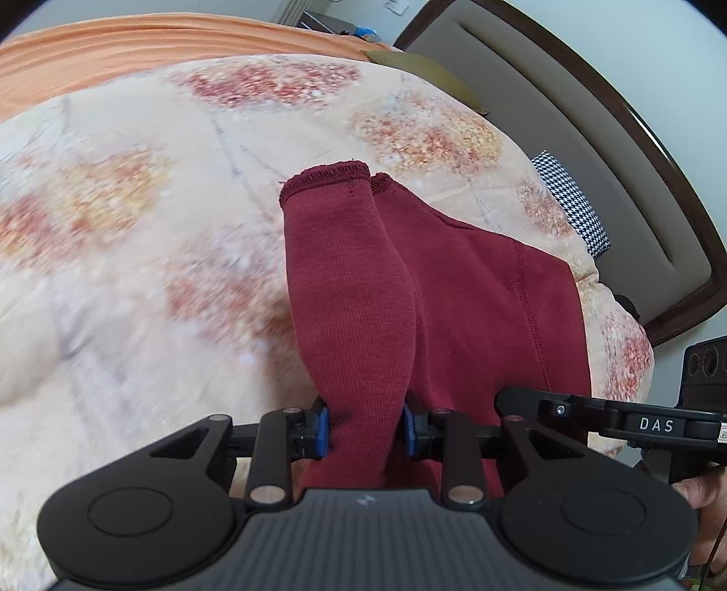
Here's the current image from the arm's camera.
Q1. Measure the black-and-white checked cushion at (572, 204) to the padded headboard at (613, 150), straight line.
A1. 34.6 centimeters

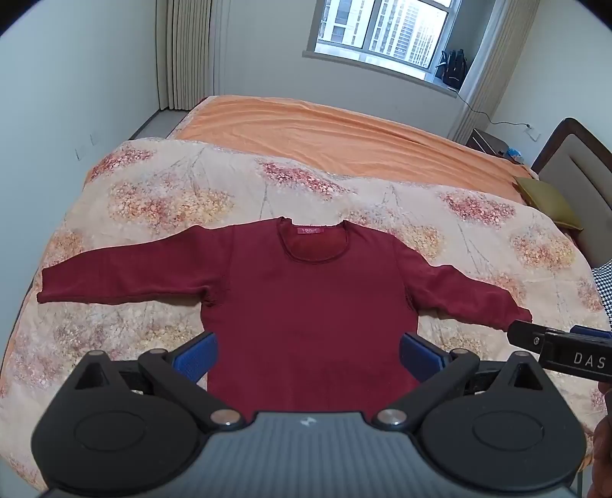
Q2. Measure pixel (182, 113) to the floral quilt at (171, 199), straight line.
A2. 228.6 centimeters

